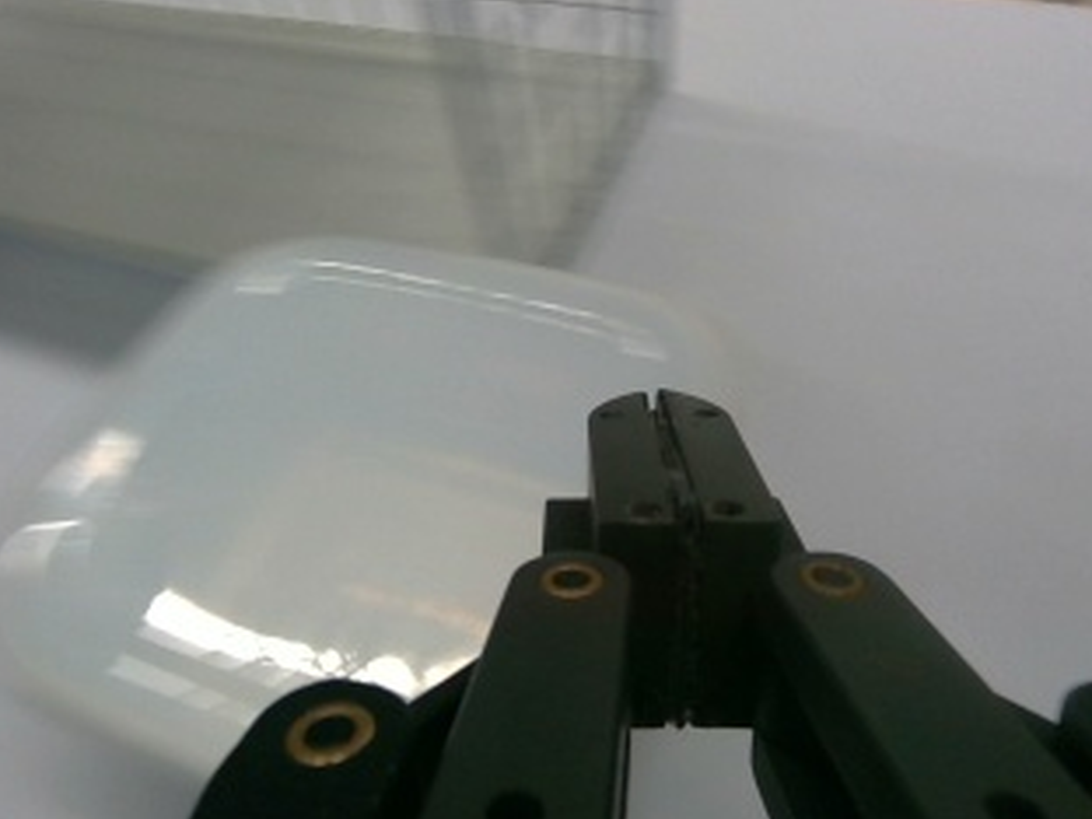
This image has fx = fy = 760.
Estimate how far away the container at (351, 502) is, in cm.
20.7
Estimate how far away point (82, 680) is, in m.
0.187
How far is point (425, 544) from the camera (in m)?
0.202
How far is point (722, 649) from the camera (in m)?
0.077
